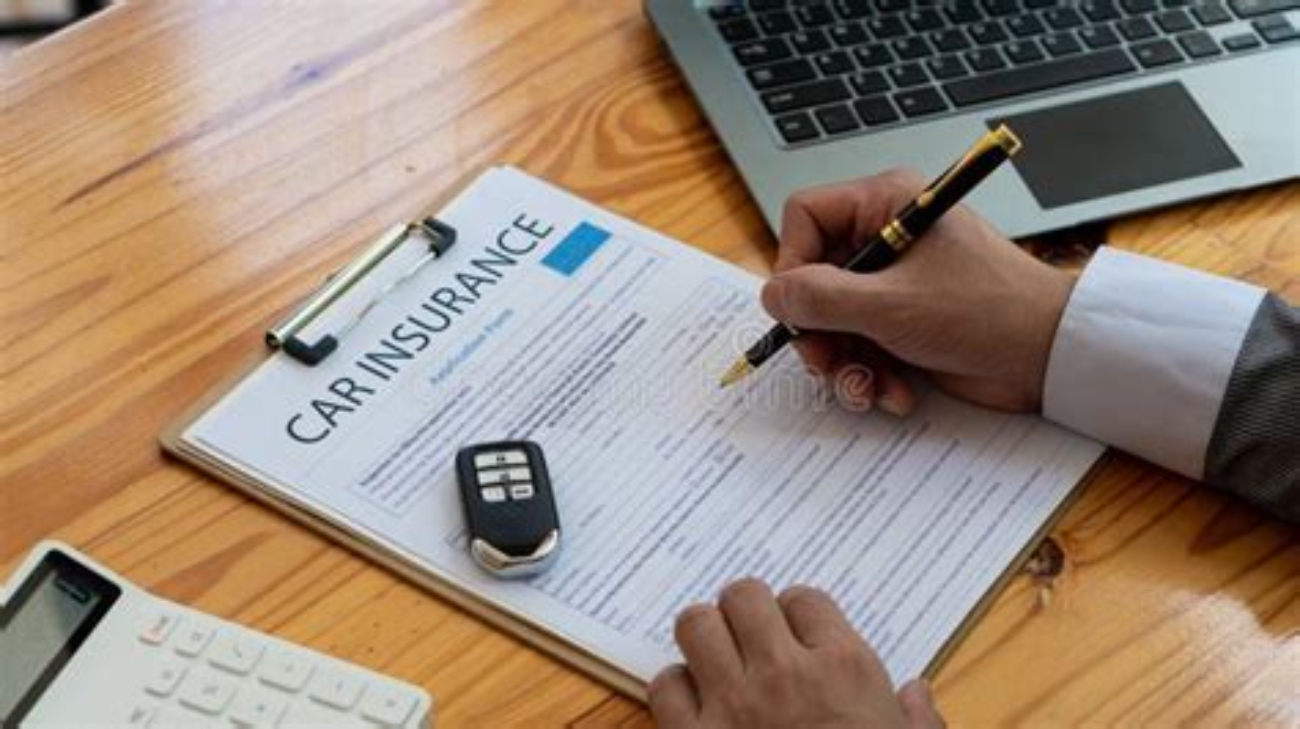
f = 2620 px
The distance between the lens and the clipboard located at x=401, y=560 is 95 centimeters.
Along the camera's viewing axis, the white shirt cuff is 100 centimeters out.
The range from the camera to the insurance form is 99 centimeters.
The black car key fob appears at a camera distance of 95 centimeters.
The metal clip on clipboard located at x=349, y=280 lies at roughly 104 centimeters from the camera.
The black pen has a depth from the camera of 101 centimeters.
